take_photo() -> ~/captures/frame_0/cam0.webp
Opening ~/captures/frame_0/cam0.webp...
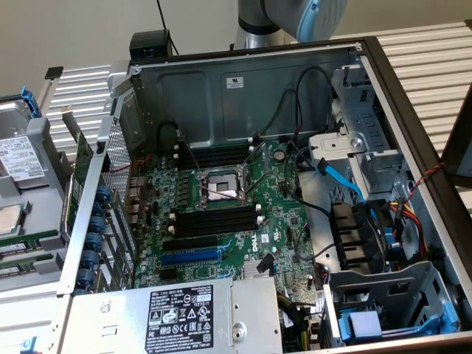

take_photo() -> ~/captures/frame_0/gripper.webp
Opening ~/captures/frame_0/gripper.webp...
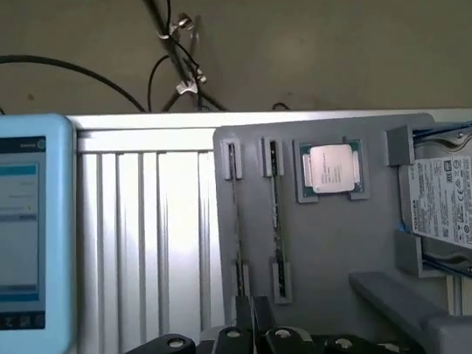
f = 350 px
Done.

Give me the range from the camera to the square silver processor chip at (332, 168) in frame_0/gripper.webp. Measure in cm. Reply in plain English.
The square silver processor chip at (332, 168) in frame_0/gripper.webp sits about 30.7 centimetres away.
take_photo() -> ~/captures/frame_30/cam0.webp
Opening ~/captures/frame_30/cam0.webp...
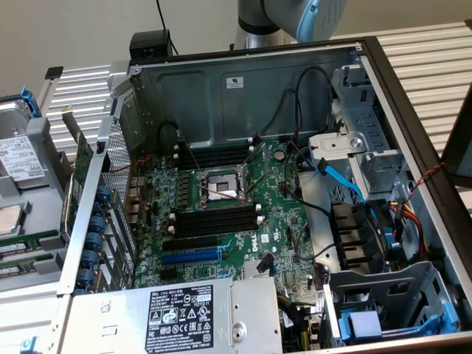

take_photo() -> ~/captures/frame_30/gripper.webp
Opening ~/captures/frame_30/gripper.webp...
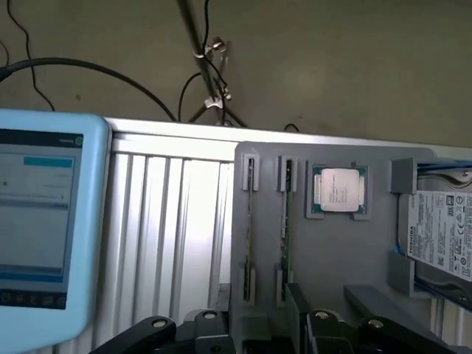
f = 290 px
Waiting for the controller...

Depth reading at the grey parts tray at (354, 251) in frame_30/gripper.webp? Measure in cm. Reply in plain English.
It's 29.4 centimetres away.
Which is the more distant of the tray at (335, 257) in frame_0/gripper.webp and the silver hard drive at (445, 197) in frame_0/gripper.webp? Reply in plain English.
It's the tray.
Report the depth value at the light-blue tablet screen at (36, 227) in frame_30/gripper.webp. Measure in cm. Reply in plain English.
27.1 centimetres, roughly.
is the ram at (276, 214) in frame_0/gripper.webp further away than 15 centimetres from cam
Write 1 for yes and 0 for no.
1
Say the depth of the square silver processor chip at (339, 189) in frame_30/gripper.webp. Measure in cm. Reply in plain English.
The camera is 28.2 centimetres from the square silver processor chip at (339, 189) in frame_30/gripper.webp.
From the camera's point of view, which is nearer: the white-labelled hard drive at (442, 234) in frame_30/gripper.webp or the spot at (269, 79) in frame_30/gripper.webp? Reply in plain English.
The white-labelled hard drive at (442, 234) in frame_30/gripper.webp sits closer.
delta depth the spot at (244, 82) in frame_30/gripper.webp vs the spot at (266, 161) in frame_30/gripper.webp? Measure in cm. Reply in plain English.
88.9 centimetres, approximately.
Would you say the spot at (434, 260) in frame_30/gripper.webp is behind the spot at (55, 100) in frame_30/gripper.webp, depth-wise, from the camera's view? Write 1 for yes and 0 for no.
0
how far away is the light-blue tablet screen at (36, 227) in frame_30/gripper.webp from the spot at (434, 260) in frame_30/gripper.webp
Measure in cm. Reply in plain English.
The distance is about 35.2 centimetres.
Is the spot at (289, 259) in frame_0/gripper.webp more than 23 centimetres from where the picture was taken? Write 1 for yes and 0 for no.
1
